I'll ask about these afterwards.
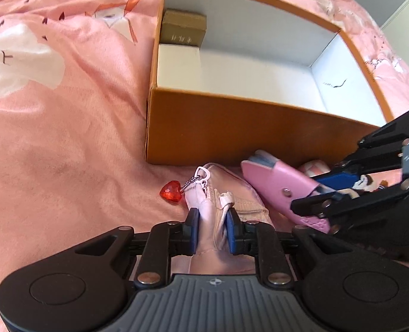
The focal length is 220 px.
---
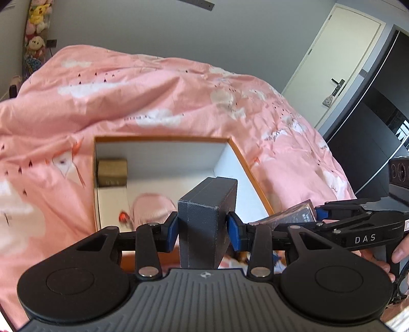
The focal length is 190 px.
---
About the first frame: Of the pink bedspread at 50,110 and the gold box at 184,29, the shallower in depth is the pink bedspread.
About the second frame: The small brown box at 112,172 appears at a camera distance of 0.31 m.
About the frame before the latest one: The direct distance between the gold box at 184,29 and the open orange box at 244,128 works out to 0.16 m.
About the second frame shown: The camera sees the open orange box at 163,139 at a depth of 0.35 m.
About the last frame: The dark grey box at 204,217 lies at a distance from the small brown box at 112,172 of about 0.25 m.
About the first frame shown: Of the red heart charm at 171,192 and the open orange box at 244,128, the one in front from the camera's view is the open orange box.
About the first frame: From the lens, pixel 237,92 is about 0.28 m away.
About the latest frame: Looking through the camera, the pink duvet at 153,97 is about 0.50 m away.
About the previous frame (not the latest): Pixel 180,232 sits 0.10 m from the camera.
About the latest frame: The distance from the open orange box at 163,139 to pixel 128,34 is 1.73 m.
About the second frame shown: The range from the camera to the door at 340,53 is 1.47 m.
